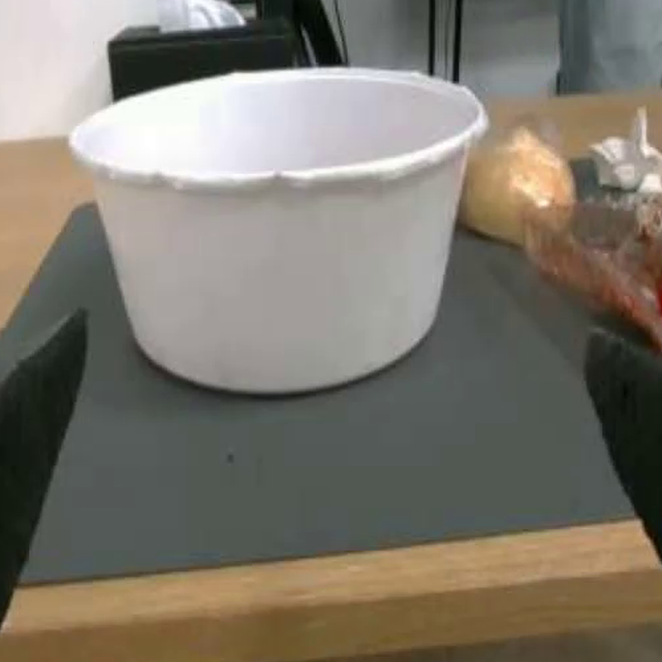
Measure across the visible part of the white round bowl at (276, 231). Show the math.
True size ≈ 18.1 cm
Edge pixels: (110, 244), (454, 219)
Size in pixels = sqrt((454 - 110)^2 + (244 - 219)^2) = 345 px
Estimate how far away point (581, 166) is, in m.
0.592
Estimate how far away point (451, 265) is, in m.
0.442
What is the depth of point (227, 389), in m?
0.346
